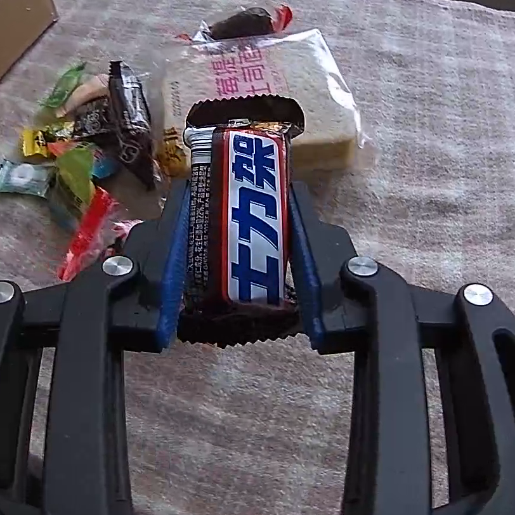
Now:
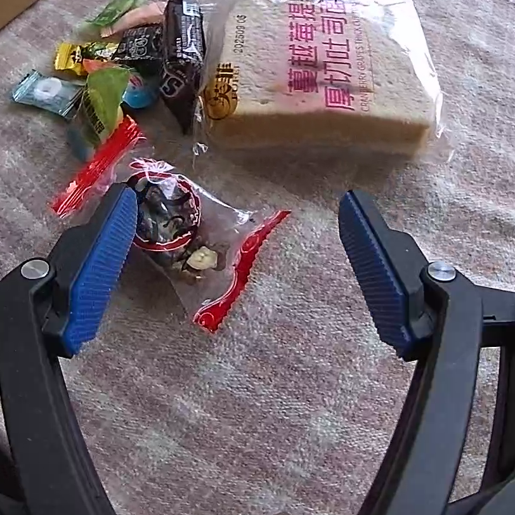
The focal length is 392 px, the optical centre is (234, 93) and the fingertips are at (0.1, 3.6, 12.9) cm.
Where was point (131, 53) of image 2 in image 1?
[87, 129]
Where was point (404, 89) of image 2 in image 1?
[325, 114]
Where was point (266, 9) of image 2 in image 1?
[194, 70]
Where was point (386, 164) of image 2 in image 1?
[324, 179]
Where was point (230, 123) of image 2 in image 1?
[184, 177]
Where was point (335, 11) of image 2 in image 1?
[252, 60]
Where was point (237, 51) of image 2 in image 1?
[177, 114]
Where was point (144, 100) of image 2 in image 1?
[109, 169]
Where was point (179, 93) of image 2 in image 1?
[136, 158]
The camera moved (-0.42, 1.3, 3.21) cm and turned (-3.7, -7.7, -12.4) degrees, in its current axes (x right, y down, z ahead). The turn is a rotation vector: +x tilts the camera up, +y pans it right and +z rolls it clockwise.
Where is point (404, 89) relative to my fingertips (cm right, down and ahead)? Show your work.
Same point in image 1: (325, 114)
Lens distortion: too large to triangulate
Depth by eye: about 16.5 cm
Right of the camera: about 7.7 cm
Down from the camera: about -0.2 cm
Offset = (right, down, depth) - fingertips = (7.7, -0.2, 16.5) - (0.1, 3.6, 12.9) = (7.6, -3.8, 3.6) cm
Would closing now pinch that exact spot? no
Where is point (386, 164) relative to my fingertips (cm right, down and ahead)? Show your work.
Same point in image 1: (324, 179)
Lens distortion: too large to triangulate
Depth by eye: about 17.6 cm
Right of the camera: about 7.3 cm
Down from the camera: about 3.4 cm
Offset = (right, down, depth) - fingertips = (7.3, 3.4, 17.6) - (0.1, 3.6, 12.9) = (7.2, -0.2, 4.7) cm
Would closing now pinch that exact spot? no
